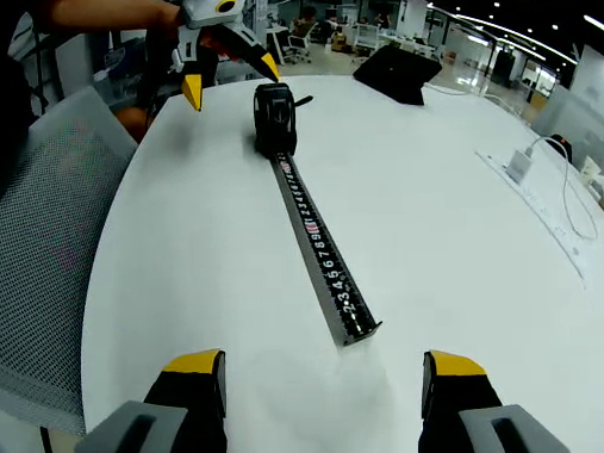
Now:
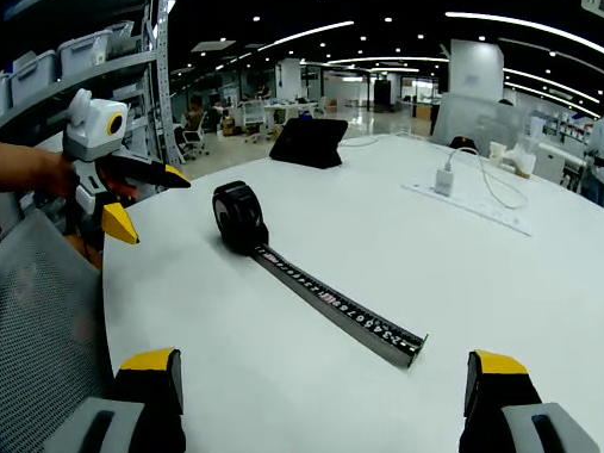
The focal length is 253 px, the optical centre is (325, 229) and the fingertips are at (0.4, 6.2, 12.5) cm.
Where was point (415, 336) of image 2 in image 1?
[370, 315]
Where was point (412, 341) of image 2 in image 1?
[365, 319]
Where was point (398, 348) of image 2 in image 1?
[343, 320]
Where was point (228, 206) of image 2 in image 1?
[260, 104]
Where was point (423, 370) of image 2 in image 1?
[361, 358]
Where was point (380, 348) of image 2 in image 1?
[328, 310]
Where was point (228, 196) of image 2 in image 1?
[264, 94]
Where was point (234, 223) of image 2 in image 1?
[265, 122]
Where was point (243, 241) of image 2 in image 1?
[266, 142]
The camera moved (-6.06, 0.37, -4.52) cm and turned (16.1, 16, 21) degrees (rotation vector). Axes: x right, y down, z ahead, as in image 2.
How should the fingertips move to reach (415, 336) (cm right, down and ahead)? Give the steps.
Match in image 1: (370, 315)
Lens distortion: too large to triangulate
Depth by eye ≈ 19.2 cm
Right of the camera ≈ 7.7 cm
Down from the camera ≈ 9.1 cm
Offset = (right, down, depth) - fingertips = (7.7, 9.1, 19.2) - (0.4, 6.2, 12.5) = (7.3, 2.9, 6.7) cm
Would the fingertips close on that exact spot? no
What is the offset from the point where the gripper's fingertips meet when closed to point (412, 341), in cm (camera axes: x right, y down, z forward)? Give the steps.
Match in image 1: (365, 319)
Lens distortion: too large to triangulate
Depth by eye ≈ 18.8 cm
Right of the camera ≈ 7.3 cm
Down from the camera ≈ 9.3 cm
Offset = (right, down, depth) - fingertips = (7.3, 9.3, 18.8) - (0.4, 6.2, 12.5) = (6.9, 3.1, 6.3) cm
Would the fingertips close on that exact spot? no
